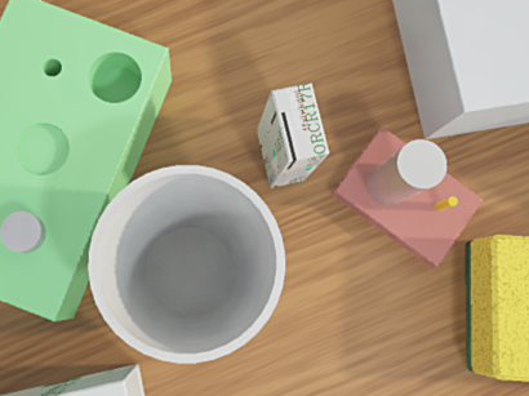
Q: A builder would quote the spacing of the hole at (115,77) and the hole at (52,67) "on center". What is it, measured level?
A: Approx. 2.9 cm
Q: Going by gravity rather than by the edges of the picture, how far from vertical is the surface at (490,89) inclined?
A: Approx. 90°
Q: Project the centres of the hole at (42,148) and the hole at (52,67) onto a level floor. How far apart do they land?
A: Approx. 3.8 cm
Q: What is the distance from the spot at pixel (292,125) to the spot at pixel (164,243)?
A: Approx. 9.6 cm
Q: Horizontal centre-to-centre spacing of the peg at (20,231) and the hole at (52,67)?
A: Approx. 7.6 cm
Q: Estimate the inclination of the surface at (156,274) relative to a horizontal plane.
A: Approx. 0°
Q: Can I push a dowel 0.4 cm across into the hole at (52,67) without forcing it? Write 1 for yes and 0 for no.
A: 1
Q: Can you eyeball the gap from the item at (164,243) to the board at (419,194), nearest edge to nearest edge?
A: Approx. 5.7 cm
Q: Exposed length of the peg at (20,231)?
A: Approx. 1.0 cm
